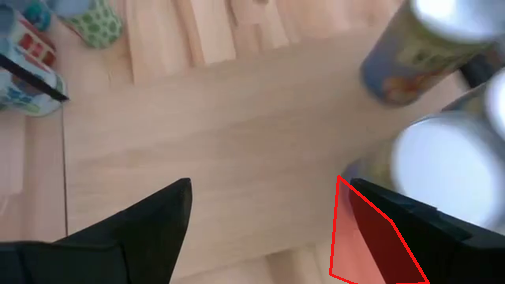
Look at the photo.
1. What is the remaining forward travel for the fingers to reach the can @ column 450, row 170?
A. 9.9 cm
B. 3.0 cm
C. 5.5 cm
B.
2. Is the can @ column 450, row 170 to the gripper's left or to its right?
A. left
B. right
B.
